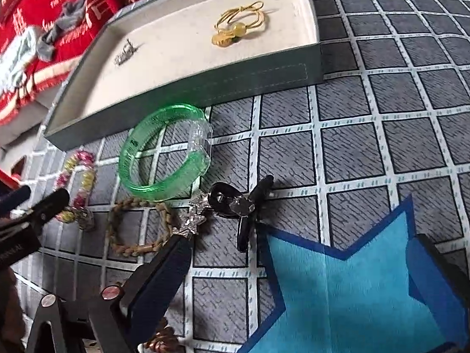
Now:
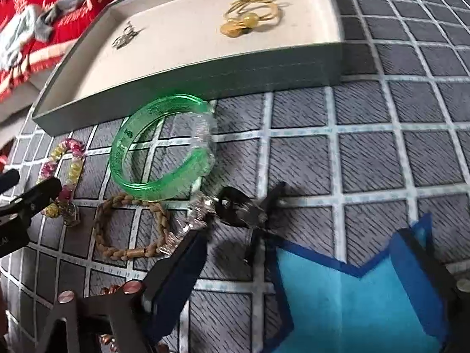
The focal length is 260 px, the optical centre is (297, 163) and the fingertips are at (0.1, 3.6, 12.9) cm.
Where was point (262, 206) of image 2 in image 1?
[251, 199]
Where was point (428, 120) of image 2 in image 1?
[409, 109]
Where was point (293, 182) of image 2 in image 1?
[280, 175]
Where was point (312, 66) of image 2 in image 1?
[296, 67]
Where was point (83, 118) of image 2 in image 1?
[91, 132]
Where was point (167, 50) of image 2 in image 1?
[165, 63]
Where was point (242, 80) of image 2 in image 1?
[233, 87]
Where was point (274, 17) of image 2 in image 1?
[261, 24]
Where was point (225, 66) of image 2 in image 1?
[217, 75]
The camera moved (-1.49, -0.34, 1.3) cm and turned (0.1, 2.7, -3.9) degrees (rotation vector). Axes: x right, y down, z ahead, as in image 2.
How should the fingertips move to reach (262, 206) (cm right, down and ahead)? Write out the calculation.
Match in image 1: (251, 199)
Lens distortion: small
With the camera's turn undone = (251, 199) rotated by (-0.1, -2.7, 3.9) degrees = (236, 196)
Shift in x = 236 - 262 = -26 px
Pixels from centre = 236 - 297 = -61 px
Depth = (focal length · move right - pixels from centre · move ahead) / shift = (260 · (-1.49) - (-61) · 1.3) / (-26) = (-387.4 - (-79.3)) / (-26) = -308.1 / (-26) = 11.9 cm
Right of the camera = (x - centre x) · depth / focal length = (262 - 297) · 11.9 / 260 = -1.6 cm
Down from the camera = (y - centre y) · depth / focal length = (206 - 163) · 11.9 / 260 = 2.0 cm
From the fingertips = (right, down, depth) - fingertips = (-1.6, 2.0, 11.9) - (0.1, 3.6, 12.9) = (-1.7, -1.6, -1.0) cm
Would the fingertips close on that exact spot? no
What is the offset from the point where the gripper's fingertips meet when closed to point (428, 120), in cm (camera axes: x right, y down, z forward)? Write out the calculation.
Match in image 1: (409, 109)
Lens distortion: too large to triangulate
Estimated depth ≈ 15.0 cm
Right of the camera ≈ 8.4 cm
Down from the camera ≈ -2.8 cm
From the fingertips = (right, down, depth) - fingertips = (8.4, -2.8, 15.0) - (0.1, 3.6, 12.9) = (8.3, -6.4, 2.1) cm
Would the fingertips close on that exact spot? no
